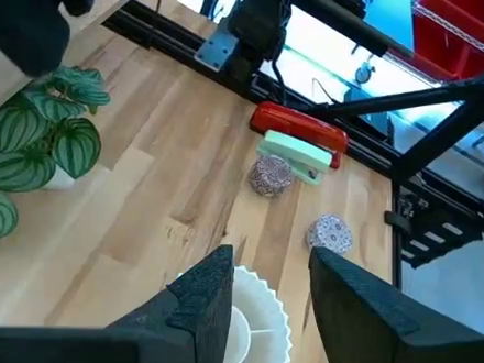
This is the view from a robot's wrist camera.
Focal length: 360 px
| gripper advance to level with the white pleated cup at column 254, row 329 (metres) | 0.163 |
| wrist frame vert delta from the tool axis to the white pleated cup at column 254, row 329 (metres) | 0.160 down |
